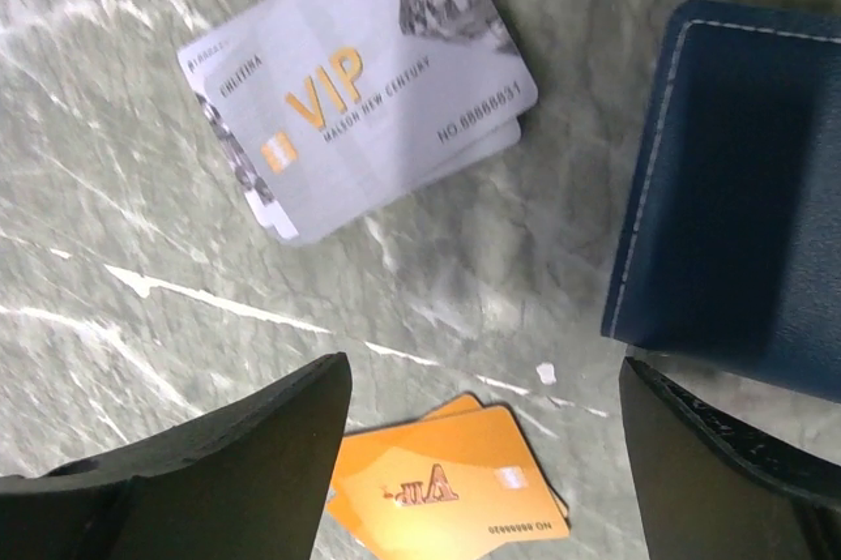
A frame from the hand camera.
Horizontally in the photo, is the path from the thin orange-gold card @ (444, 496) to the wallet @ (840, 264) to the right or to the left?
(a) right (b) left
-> (a) right
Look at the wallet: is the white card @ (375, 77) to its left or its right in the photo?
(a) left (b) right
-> (a) left
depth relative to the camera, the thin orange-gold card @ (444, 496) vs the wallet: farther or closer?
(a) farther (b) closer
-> (a) farther
